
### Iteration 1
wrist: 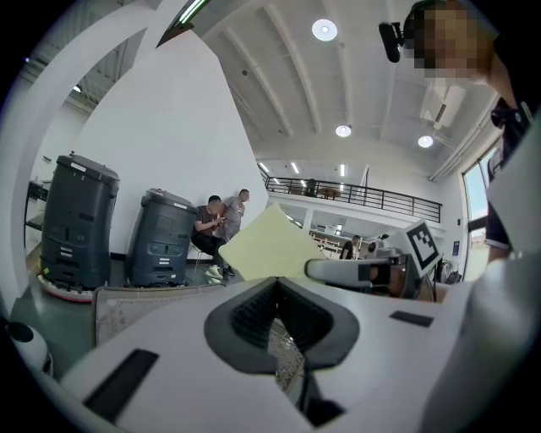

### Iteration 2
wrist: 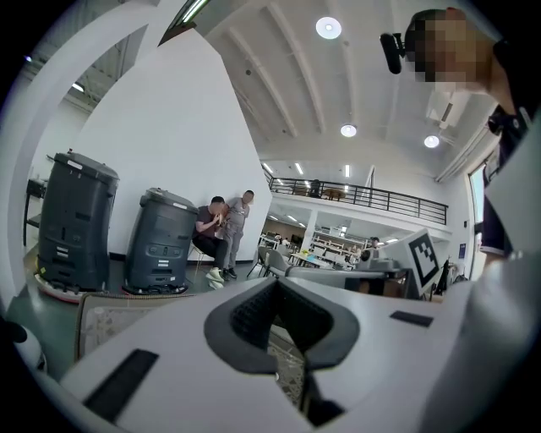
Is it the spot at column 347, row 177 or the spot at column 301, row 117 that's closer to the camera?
spot at column 301, row 117

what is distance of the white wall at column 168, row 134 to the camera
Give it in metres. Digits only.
1.29

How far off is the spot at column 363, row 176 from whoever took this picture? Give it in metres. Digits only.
5.89

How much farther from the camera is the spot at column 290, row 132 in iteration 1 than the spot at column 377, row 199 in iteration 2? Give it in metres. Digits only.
1.87

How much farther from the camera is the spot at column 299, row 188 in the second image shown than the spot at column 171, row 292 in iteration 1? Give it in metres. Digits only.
5.28

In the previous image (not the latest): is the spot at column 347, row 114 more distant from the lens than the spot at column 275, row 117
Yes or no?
no

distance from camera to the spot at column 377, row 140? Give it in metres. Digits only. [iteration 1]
4.44

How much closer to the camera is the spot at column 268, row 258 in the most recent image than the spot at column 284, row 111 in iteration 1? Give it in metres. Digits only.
2.68

